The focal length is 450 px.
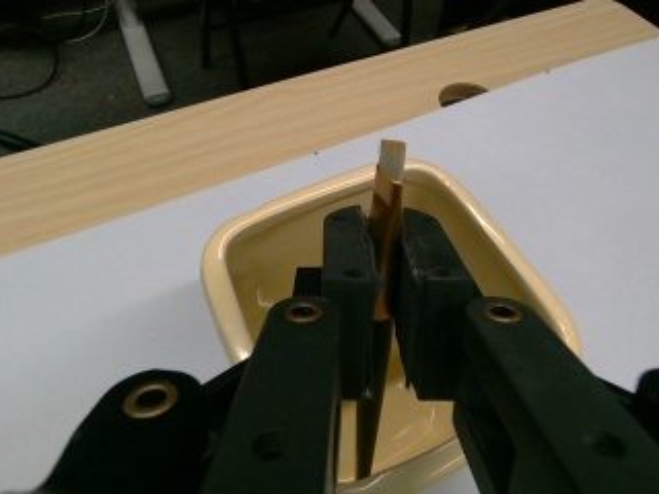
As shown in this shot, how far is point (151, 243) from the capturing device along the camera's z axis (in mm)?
253

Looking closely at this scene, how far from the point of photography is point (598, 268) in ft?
0.825

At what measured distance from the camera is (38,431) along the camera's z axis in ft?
0.649

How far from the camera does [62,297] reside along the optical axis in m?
0.234

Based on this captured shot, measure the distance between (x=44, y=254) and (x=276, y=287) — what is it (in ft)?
0.536

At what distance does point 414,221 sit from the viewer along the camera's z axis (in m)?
0.103

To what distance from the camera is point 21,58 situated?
52.44 inches

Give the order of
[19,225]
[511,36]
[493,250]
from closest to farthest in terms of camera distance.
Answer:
[493,250]
[19,225]
[511,36]

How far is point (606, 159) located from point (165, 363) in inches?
11.98

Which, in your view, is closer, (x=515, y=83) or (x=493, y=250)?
(x=493, y=250)

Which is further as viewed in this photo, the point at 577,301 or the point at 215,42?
the point at 215,42

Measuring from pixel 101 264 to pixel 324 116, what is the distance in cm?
19.0

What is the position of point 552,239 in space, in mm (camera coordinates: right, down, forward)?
(134, -4, 261)

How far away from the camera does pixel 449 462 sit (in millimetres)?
94

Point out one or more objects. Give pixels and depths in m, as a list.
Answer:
- beige cup (254,258): 0.138 m
- thin brown stick (390,180): 0.097 m

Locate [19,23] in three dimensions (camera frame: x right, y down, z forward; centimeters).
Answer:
(-92.4, -66.8, 135.8)

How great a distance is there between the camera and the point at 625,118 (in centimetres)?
32.0

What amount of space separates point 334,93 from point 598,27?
0.927 ft
